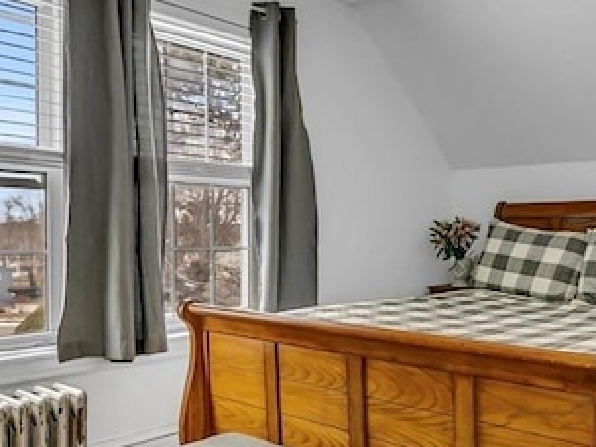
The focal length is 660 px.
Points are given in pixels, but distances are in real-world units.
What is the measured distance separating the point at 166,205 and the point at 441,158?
2.09 m

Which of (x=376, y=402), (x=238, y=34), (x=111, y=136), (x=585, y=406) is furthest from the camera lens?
(x=238, y=34)

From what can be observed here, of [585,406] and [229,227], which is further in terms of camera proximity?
[229,227]

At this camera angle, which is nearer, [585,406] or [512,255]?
[585,406]

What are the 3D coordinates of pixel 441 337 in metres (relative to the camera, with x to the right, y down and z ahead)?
(0.38, 0.30, 1.70)

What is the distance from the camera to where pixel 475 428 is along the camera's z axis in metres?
1.67

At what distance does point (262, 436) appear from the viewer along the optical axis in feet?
7.59

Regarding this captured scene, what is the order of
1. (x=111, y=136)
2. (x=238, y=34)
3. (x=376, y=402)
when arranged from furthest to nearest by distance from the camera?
(x=238, y=34)
(x=111, y=136)
(x=376, y=402)

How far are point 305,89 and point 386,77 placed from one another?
69 centimetres

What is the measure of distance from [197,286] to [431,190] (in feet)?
5.88

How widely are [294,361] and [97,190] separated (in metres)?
1.10

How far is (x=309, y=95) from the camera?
3.66 m

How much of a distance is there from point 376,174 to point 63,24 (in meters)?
1.87

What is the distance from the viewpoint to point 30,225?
9.27 feet

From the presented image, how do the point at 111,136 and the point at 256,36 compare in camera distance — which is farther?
the point at 256,36

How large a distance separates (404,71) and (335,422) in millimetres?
2592

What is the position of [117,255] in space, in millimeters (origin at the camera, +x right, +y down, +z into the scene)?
(-682, 128, 2737)

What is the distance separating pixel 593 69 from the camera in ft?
10.8

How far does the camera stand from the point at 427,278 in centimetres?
428

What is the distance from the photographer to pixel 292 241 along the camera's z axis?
3354 millimetres

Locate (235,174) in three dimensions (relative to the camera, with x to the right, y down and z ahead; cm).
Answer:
(-29, -24, 337)

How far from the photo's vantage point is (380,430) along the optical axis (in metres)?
1.92

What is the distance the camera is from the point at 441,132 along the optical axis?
13.9ft
